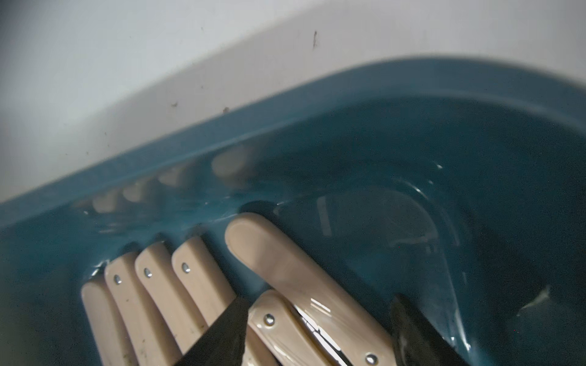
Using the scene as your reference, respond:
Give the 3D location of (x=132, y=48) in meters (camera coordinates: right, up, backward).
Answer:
(-0.100, 0.077, -0.122)

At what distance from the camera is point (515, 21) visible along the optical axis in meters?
0.082

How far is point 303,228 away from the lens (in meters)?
0.100

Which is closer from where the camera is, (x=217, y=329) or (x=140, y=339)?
(x=217, y=329)

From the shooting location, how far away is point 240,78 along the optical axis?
10.8 centimetres

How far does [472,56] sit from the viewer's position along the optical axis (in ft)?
0.280

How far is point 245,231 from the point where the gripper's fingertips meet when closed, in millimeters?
44

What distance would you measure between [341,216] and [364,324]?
0.044m

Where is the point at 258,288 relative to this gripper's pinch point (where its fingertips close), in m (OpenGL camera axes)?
(-0.026, 0.002, -0.012)

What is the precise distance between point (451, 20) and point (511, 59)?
2.8 centimetres

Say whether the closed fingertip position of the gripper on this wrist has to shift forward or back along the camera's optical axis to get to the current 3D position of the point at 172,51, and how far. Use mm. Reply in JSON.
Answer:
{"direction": "forward", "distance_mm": 22}

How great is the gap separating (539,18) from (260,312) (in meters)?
0.163

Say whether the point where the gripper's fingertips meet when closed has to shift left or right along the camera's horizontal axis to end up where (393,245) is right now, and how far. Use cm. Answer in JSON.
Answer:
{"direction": "right", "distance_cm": 3.7}

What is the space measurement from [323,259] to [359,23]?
10.4cm

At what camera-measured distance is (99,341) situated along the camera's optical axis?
0.400ft

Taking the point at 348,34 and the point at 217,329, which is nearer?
the point at 217,329

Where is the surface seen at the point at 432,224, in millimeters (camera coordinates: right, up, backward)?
(57, -15, -88)

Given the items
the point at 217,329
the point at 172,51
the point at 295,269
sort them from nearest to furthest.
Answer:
the point at 217,329, the point at 295,269, the point at 172,51

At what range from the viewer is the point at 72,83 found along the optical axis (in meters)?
0.133

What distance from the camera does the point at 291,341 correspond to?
0.094m

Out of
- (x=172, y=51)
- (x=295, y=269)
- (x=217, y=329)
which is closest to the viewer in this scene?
(x=217, y=329)

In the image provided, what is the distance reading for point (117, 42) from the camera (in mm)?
124

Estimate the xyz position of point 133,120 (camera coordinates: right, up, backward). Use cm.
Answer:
(-10.2, 3.8, -12.5)

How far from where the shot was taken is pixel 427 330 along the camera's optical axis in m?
0.069

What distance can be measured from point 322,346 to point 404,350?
34 mm

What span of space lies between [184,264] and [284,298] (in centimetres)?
5.7

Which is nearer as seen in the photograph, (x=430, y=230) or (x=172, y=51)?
(x=430, y=230)
